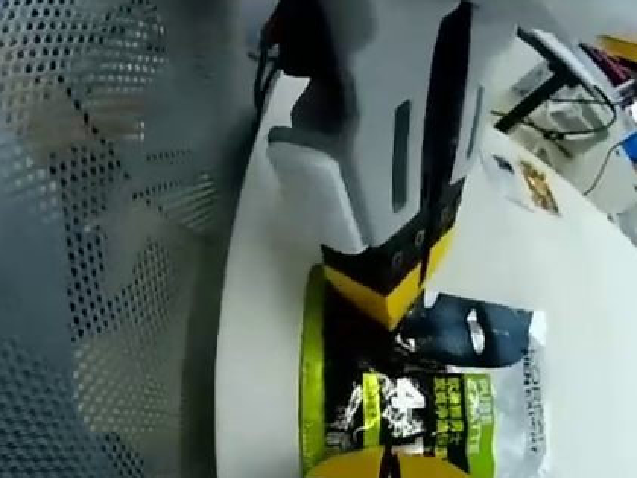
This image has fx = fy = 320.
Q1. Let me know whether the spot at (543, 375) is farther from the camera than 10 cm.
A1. yes

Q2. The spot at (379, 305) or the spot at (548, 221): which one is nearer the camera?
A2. the spot at (379, 305)

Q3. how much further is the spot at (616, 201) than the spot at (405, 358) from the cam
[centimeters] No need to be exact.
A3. 150 cm

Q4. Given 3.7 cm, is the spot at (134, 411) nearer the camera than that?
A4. no

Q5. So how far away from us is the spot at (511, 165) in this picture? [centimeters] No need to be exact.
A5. 28 cm

